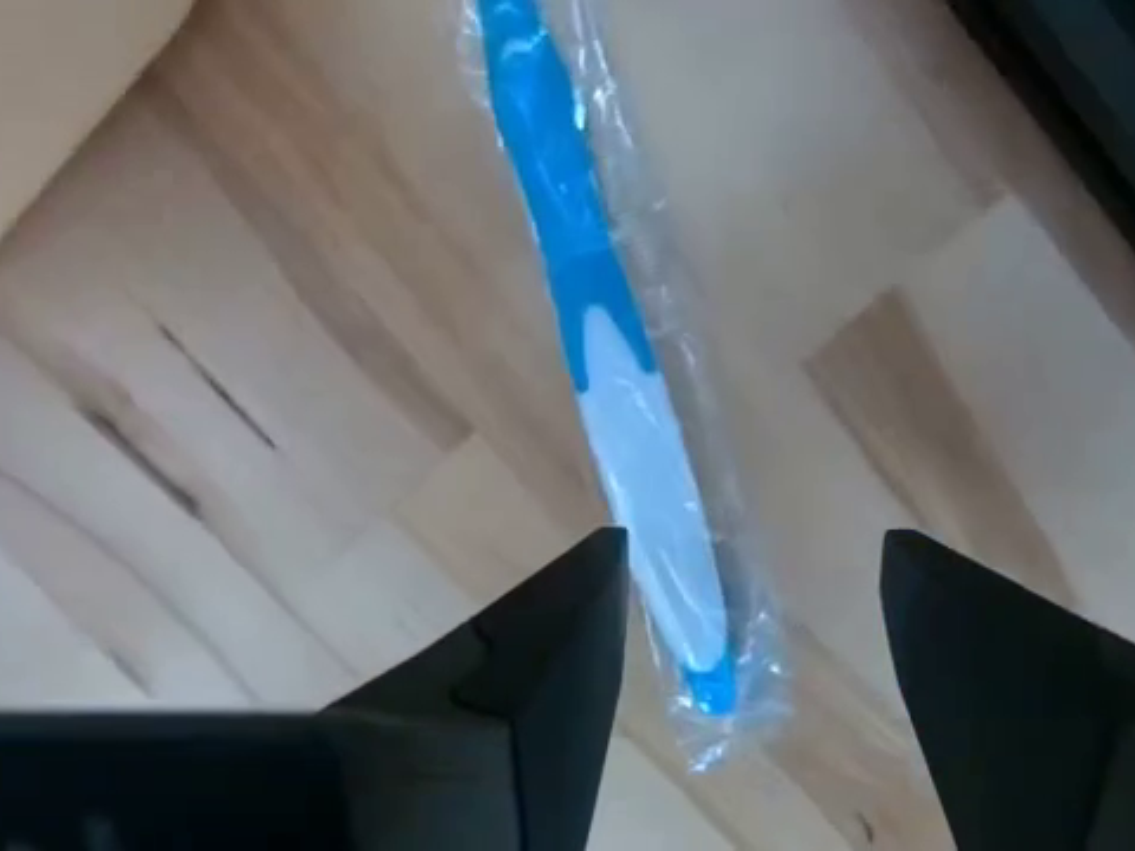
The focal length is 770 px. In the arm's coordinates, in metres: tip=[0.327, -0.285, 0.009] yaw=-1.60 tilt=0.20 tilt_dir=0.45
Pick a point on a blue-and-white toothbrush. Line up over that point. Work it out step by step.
Blue-and-white toothbrush: at (601, 355)
Where the gripper would land: (756, 531)
Error right in the image ≈ -0.023 m
Error up in the image ≈ 0.028 m
Image right, in the arm's axes = (cos(yaw), sin(yaw)) = (cos(-1.60), sin(-1.60)) = (-0.029, -1.000)
Image up, in the arm's axes = (-sin(yaw), cos(yaw)) = (1.000, -0.029)
Move = error right × image right + error up × image up = -0.023 × (-0.029, -1.000) + 0.028 × (1.000, -0.029) = (0.029, 0.022) m
New position = tip + move = (0.327, -0.285) + (0.029, 0.022) = (0.356, -0.263) m
Distance to move = √(0.029² + 0.022²) = 0.036 m
Lined up before the move (within 0.02 m)? 0.036 ≥ 0.02, so no
